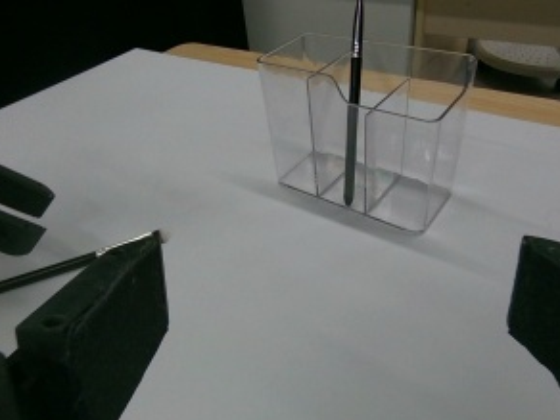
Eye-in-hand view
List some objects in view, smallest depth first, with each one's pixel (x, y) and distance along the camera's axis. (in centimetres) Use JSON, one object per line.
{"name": "black paintbrush", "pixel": [351, 125], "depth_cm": 25.7}
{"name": "clear plastic organizer", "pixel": [411, 110], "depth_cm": 28.9}

